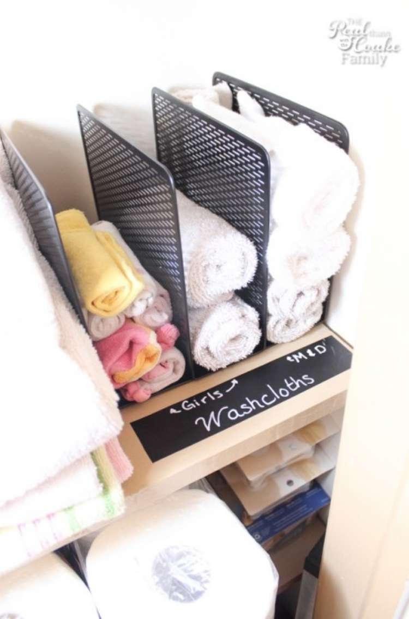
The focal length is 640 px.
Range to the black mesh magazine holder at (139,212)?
68.3 cm
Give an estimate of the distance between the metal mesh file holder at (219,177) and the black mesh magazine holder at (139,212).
9.7 cm
